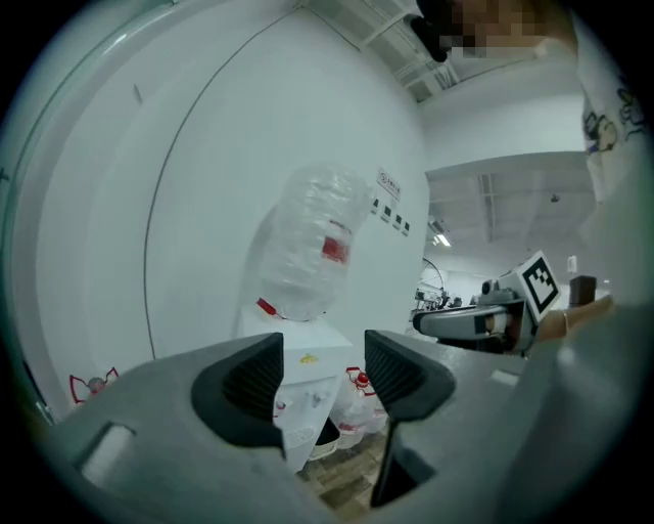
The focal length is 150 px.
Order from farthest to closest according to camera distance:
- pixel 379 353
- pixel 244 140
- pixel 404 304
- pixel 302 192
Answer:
1. pixel 404 304
2. pixel 244 140
3. pixel 302 192
4. pixel 379 353

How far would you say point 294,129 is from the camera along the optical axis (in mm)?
541

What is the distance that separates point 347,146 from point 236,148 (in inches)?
21.73

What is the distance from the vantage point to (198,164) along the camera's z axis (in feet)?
1.216

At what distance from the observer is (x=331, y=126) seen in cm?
64.2

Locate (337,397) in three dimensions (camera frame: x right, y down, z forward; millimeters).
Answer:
(59, 746, 663)

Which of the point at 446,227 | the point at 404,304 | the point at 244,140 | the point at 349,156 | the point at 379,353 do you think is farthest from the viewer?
the point at 446,227

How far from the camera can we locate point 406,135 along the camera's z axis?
106.0 cm

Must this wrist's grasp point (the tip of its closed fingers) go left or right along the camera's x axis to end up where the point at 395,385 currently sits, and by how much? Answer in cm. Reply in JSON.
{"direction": "right", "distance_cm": 2.5}

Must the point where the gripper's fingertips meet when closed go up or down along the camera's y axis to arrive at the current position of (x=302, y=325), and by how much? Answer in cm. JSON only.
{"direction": "down", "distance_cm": 14.4}

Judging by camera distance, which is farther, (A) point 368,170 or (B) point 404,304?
(B) point 404,304

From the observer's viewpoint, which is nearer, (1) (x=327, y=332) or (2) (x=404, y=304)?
(1) (x=327, y=332)

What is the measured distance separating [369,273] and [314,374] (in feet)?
2.030

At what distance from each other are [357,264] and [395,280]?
421 mm

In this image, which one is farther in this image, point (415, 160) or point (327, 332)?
point (415, 160)

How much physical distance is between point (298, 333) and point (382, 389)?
0.361 meters

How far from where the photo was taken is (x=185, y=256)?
38.5cm

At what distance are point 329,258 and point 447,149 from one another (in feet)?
5.782

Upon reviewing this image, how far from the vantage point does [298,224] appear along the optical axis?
1.169 feet

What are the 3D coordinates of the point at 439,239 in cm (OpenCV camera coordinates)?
(389.4, -64.1, 461.6)

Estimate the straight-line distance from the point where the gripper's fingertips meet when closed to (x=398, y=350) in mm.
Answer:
57

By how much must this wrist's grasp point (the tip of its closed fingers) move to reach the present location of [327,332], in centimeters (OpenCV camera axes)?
(-0.6, 17.6, 34.4)

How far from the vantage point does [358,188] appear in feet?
1.355

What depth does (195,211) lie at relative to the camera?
0.390m

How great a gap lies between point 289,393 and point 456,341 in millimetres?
449

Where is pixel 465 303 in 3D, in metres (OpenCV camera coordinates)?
(5.388, 1.745, 4.697)

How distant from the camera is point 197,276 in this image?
1.348ft
